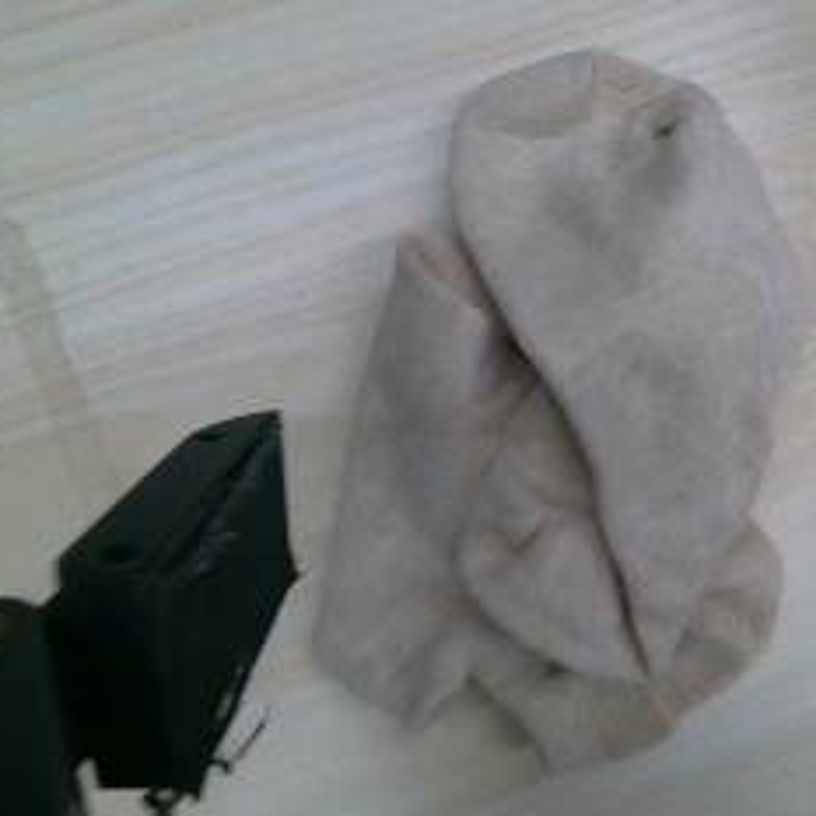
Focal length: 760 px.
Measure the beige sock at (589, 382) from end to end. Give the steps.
True size ≈ 16.4 cm
Endpoints: (523, 726), (651, 66)
Size in the image = √((651 − 523)² + (726 − 66)²) = 672 px
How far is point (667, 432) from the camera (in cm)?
17.1
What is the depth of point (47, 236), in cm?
18.0
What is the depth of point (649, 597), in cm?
16.7
